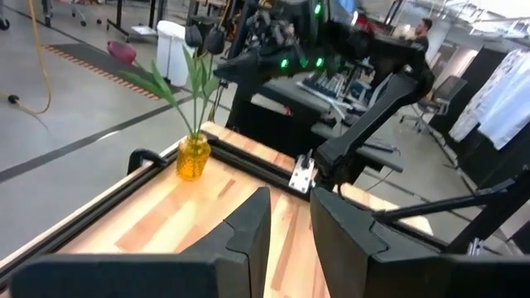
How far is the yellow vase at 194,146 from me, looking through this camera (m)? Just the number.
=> 0.598
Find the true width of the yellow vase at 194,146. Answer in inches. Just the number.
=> 2.7
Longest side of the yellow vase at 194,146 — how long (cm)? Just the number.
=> 10.3
